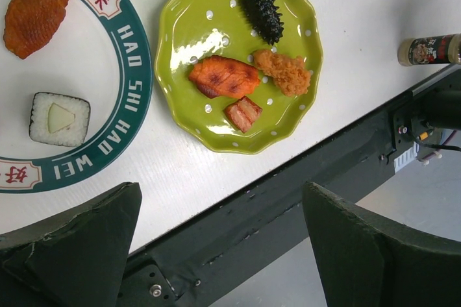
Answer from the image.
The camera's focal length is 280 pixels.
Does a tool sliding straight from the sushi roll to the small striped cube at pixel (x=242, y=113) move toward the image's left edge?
No
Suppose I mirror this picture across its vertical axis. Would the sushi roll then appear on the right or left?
Right
